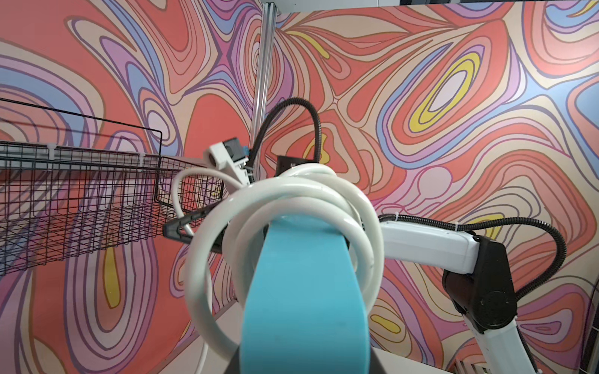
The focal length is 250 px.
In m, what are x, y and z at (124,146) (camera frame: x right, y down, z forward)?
(-0.329, -0.071, 0.477)

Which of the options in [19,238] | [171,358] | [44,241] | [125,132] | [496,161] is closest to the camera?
[19,238]

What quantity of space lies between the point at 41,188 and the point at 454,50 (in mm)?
931

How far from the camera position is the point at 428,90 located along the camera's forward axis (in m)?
0.720

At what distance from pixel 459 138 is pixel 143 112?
2.553 feet

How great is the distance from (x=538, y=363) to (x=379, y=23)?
100.4 centimetres

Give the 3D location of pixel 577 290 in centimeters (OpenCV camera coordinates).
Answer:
(72.7, 25.4, 64.3)

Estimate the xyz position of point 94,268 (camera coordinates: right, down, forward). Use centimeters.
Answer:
(-36.7, 13.8, 44.8)

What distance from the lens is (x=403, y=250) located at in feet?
1.281

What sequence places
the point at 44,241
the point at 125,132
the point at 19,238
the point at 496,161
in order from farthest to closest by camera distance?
the point at 496,161 > the point at 125,132 > the point at 44,241 > the point at 19,238

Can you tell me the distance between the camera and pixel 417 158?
73.7 cm

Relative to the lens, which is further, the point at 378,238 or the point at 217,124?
the point at 217,124

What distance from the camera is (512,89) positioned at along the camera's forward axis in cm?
66.5

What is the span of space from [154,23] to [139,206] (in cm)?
34.1

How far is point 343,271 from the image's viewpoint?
74 millimetres

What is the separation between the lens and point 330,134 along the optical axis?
81.5 centimetres

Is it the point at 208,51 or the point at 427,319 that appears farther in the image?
the point at 427,319

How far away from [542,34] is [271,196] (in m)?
0.904

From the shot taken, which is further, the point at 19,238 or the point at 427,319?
the point at 427,319

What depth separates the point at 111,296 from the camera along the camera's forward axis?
481mm

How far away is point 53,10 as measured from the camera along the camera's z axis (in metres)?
0.362

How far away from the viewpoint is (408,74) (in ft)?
2.406

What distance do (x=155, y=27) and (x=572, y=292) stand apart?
115.4cm
